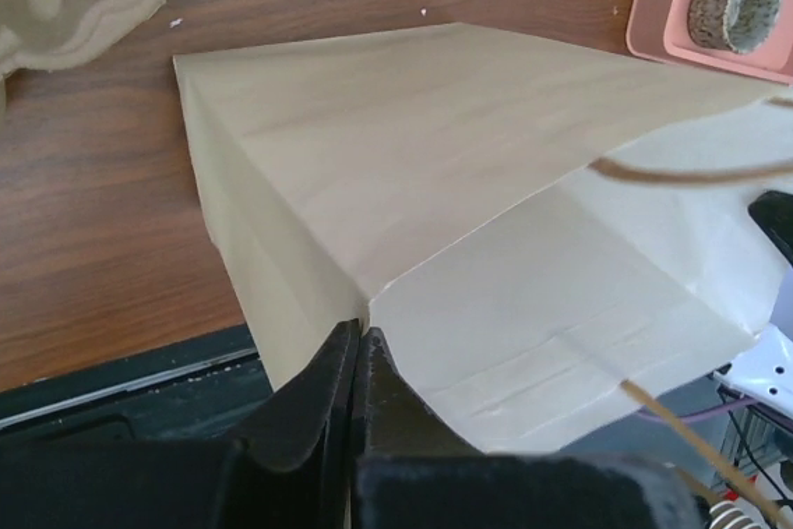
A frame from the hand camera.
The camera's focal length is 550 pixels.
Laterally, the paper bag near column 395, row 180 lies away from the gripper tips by 1.0 centimetres right.
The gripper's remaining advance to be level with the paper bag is 4.2 centimetres.
